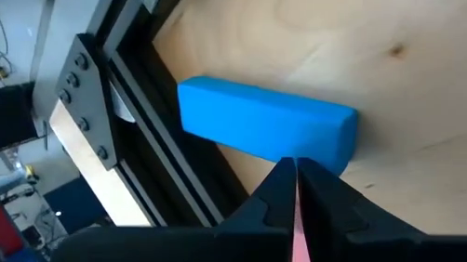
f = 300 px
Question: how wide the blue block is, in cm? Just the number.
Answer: 2.7

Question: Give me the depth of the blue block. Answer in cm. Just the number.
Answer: 11.2

